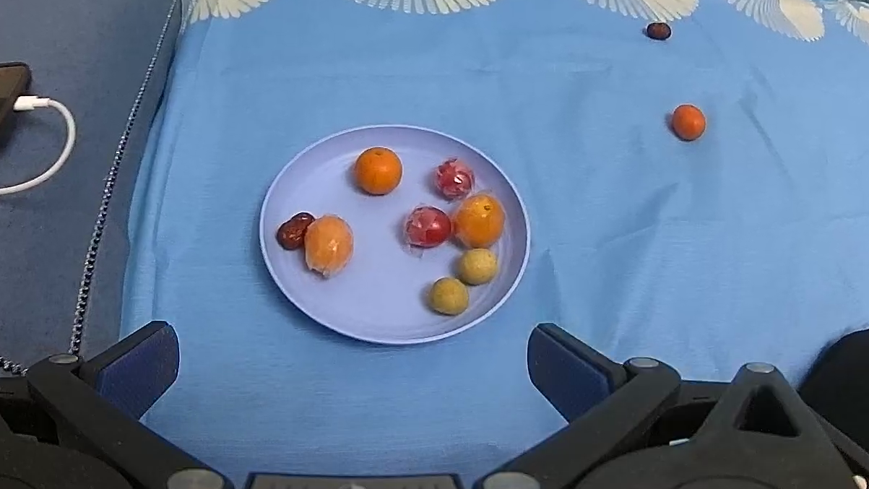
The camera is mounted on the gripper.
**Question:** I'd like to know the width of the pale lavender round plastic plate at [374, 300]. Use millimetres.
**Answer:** 199 millimetres.

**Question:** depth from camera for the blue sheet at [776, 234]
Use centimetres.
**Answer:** 39 centimetres.

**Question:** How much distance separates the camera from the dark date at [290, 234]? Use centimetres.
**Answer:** 39 centimetres.

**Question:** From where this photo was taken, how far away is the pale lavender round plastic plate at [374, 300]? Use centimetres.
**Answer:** 37 centimetres.

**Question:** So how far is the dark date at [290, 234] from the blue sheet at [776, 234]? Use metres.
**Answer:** 0.44 metres.

